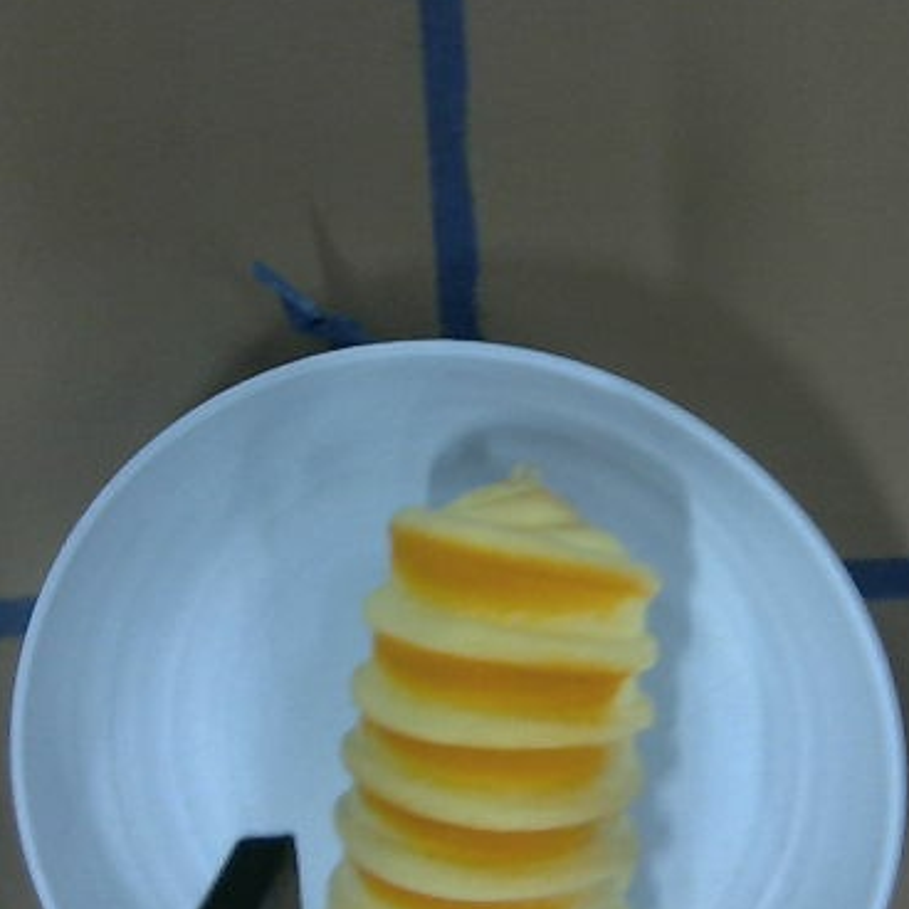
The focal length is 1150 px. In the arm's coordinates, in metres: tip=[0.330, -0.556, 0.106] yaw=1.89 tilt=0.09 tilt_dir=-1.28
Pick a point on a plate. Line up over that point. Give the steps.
Plate: at (196, 638)
Spot straight below the gripper: (649, 677)
Offset right in the image ≈ -0.108 m
Offset up in the image ≈ 0.000 m
Image right, in the arm's axes = (cos(yaw), sin(yaw)) = (cos(1.89), sin(1.89)) = (-0.314, 0.949)
Image up, in the arm's axes = (-sin(yaw), cos(yaw)) = (-0.949, -0.314)
Move = offset right × image right + offset up × image up = -0.108 × (-0.314, 0.949) + 0.000 × (-0.949, -0.314) = (0.034, -0.102) m
New position = tip + move = (0.330, -0.556) + (0.034, -0.102) = (0.364, -0.658) m
Distance to move = √(0.034² + (-0.102)²) = 0.108 m
Lined up before moving (within 0.02 m)? 0.108 ≥ 0.02, so no
